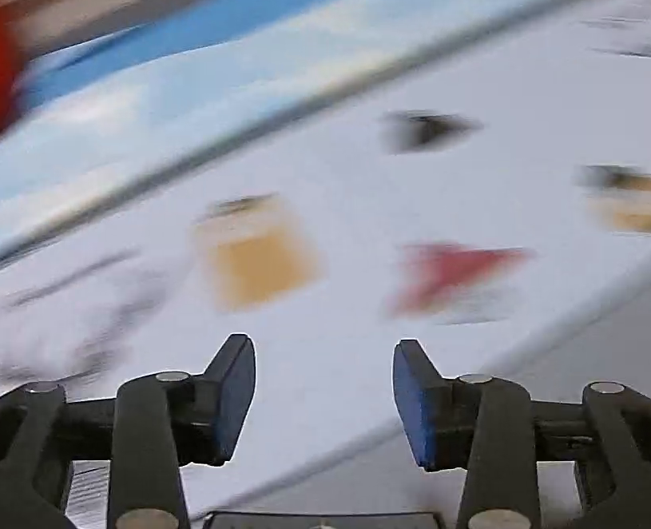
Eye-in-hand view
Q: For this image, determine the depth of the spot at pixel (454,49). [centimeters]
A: 53.3 cm.
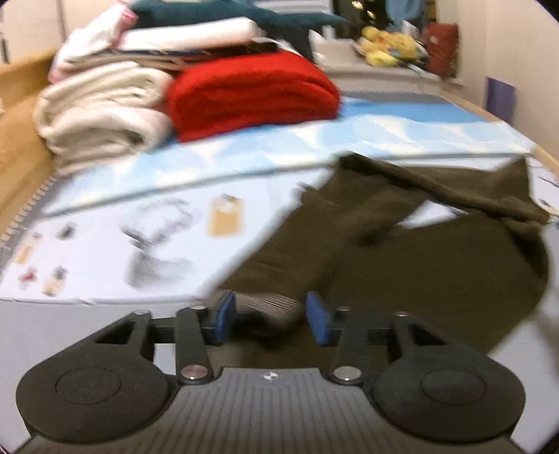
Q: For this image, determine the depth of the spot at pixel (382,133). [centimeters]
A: 78.2 cm.
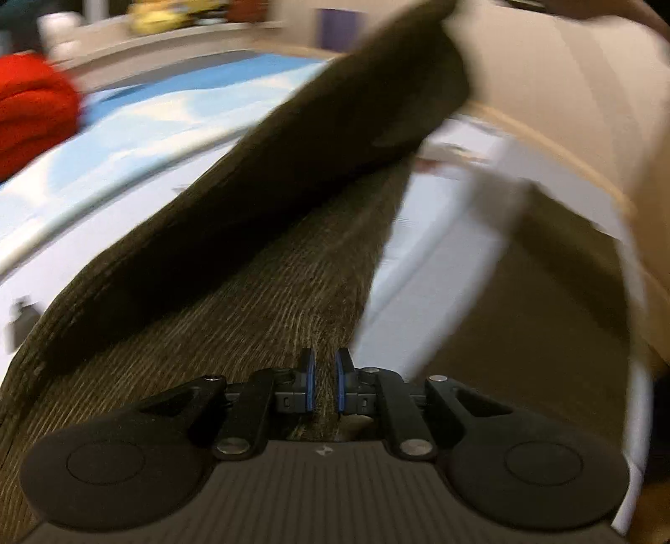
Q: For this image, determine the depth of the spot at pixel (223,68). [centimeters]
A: 75.3 cm.
